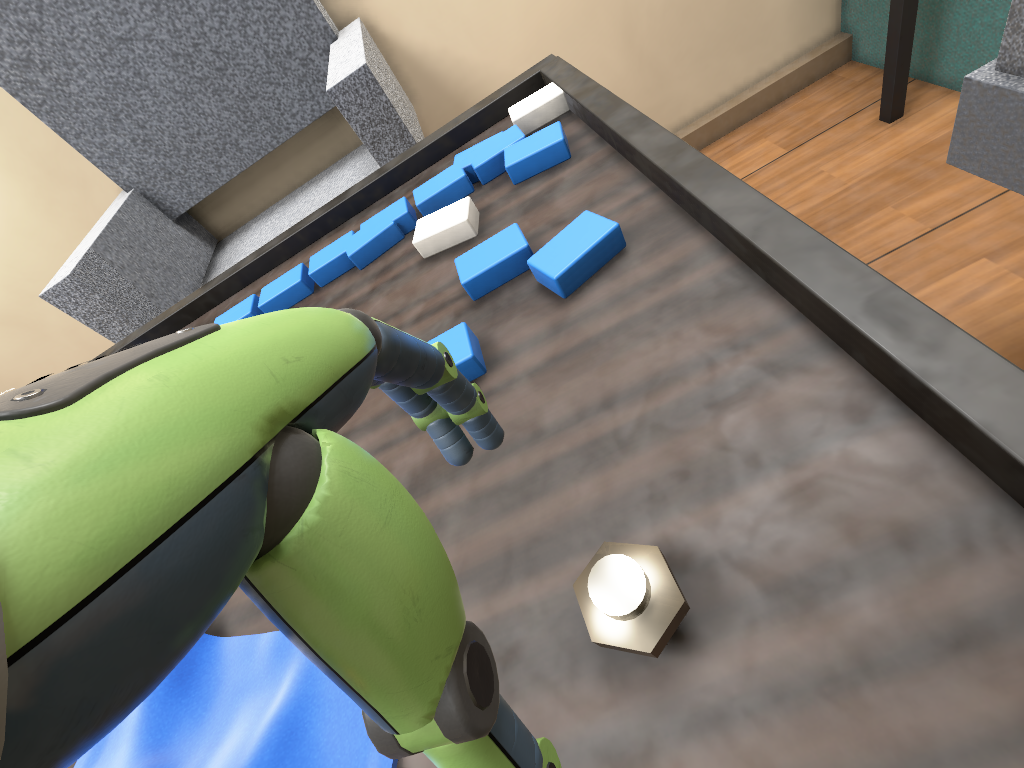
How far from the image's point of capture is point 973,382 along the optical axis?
0.232 meters

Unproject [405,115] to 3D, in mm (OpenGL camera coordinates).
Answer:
(-230, 581, -1048)

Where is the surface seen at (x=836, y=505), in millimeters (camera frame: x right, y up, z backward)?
(170, -64, -254)

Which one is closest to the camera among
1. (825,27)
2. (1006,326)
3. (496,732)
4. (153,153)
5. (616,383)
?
(496,732)

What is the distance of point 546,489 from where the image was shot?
1.110ft

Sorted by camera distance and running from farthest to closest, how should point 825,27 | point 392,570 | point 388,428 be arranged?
point 825,27, point 388,428, point 392,570

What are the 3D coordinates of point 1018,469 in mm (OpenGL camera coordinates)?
(220, -37, -210)

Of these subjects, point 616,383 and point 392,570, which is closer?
point 392,570

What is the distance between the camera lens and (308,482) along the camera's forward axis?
0.076m

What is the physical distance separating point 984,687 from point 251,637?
437mm

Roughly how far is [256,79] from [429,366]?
1.409 metres

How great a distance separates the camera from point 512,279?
0.498 meters

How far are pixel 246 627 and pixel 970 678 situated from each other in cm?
45.0

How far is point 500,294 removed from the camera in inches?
19.40

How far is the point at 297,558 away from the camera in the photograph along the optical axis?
0.073 metres

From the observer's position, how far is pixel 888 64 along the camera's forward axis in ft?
4.153

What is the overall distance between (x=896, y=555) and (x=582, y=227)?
1.098 feet

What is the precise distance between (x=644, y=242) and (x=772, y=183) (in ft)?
4.179

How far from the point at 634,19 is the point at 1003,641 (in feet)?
5.539

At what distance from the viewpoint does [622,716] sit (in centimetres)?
24.4

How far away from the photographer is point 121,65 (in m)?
1.119

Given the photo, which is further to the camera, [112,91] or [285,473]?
[112,91]

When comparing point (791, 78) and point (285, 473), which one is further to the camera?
point (791, 78)
